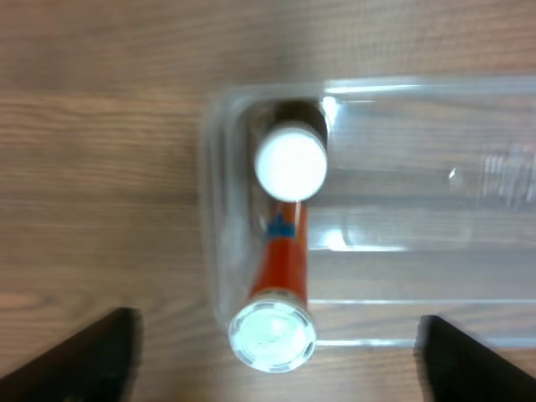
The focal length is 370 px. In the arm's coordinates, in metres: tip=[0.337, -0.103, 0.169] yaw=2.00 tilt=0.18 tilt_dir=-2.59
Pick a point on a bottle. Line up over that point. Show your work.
Bottle: pixel (274, 327)
Where the gripper would land: (282, 178)
Gap right in the picture ≈ -0.001 m
Gap up in the picture ≈ -0.028 m
Picture right, in the arm's axes = (cos(yaw), sin(yaw)) = (cos(2.00), sin(2.00)) = (-0.416, 0.909)
Picture up, in the arm's axes = (-sin(yaw), cos(yaw)) = (-0.909, -0.416)
Move = gap right * picture right + gap up * picture up = -0.001 * (-0.416, 0.909) + (-0.028) * (-0.909, -0.416) = (0.026, 0.011) m
Target = tip + move = (0.337, -0.103) + (0.026, 0.011) = (0.363, -0.092) m
Distance to move = sqrt(0.026^2 + 0.011^2) = 0.028 m
Lined up already (within 0.02 m)? 0.028 >= 0.02, so no
